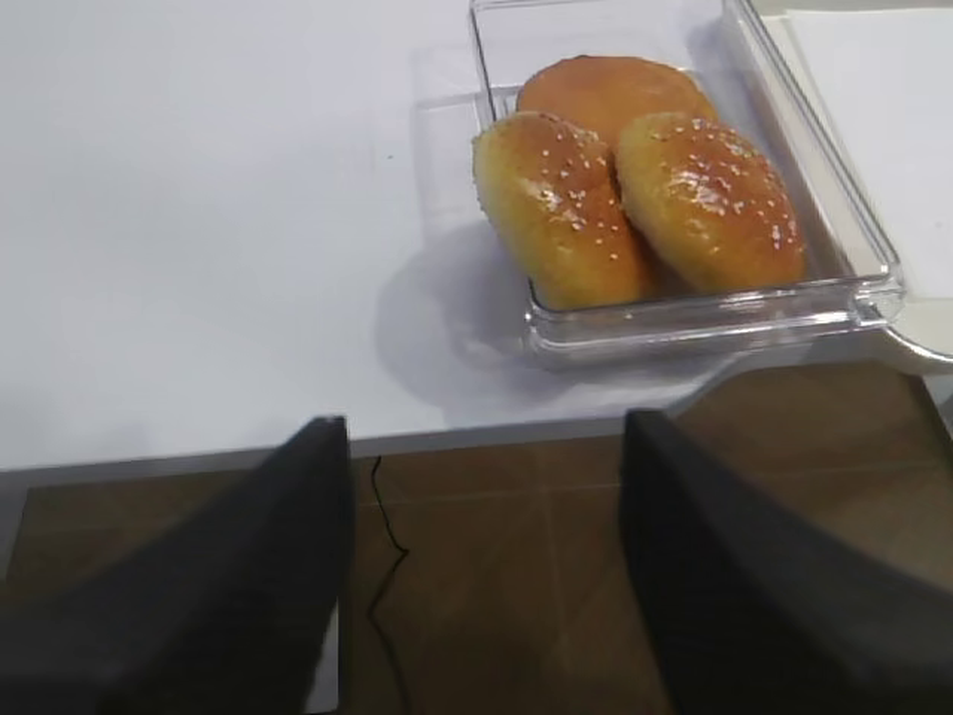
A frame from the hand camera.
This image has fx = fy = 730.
**Question:** Would you say the smooth seedless bun is left or right of the gripper?
**Answer:** right

**Question:** Teleop check — nudging the hand 7 cm forward, would it still be short of the bun container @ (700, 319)?
**Answer:** yes

**Question:** how far do I still have to push forward to be even with the smooth seedless bun
**Answer:** 24.3 cm

**Question:** Vertically, in the tool's frame, how far is it from the tool tip's line to the smooth seedless bun?
**Answer:** 4.6 cm up

**Question:** Left/right offset of the bun container with respect to the end effector?
**Answer:** 8.0 cm right

